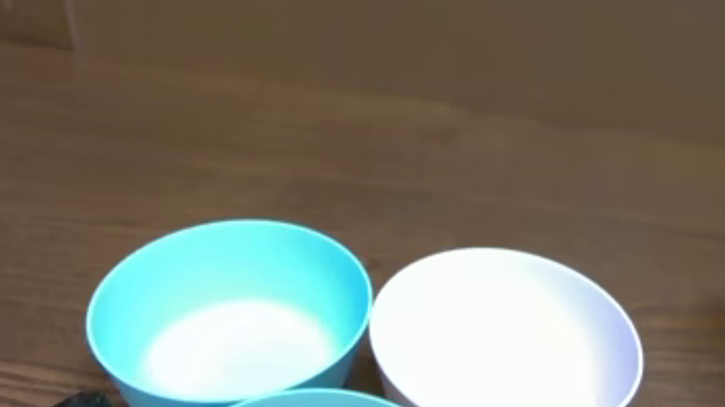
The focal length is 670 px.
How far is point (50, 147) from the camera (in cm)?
48.3
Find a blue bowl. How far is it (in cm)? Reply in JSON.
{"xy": [228, 310], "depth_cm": 34.8}
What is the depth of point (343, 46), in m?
0.605
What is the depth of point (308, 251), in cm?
34.9
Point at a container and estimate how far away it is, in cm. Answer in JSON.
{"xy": [507, 352], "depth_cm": 34.2}
